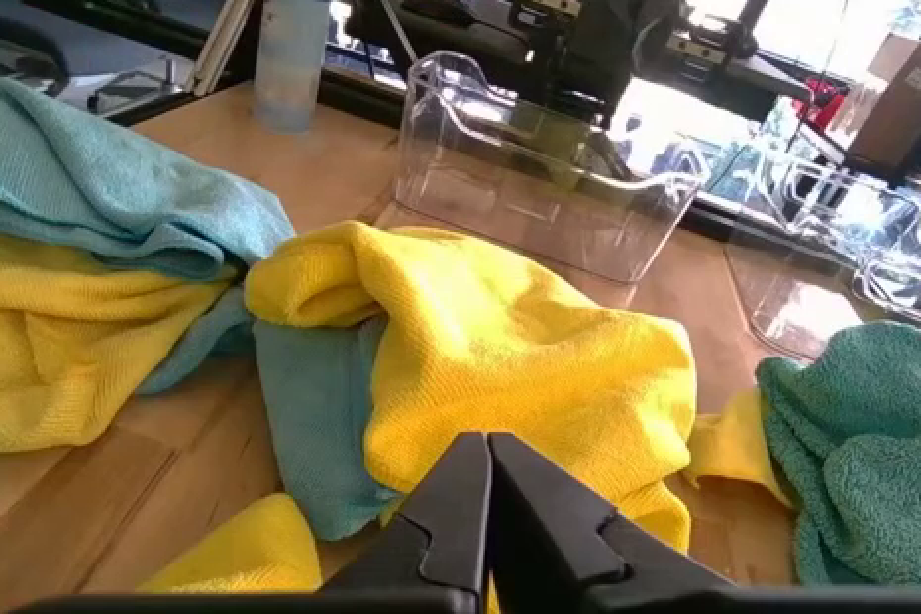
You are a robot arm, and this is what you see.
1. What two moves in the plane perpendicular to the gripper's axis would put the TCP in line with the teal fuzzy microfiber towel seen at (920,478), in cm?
right 23.4cm, then down 11.7cm
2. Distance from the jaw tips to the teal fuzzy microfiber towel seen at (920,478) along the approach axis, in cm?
18.1cm
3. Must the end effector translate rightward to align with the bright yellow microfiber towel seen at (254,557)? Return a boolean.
false
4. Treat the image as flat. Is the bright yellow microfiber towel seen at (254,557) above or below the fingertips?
below
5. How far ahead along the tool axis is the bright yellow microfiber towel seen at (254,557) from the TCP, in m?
0.087m
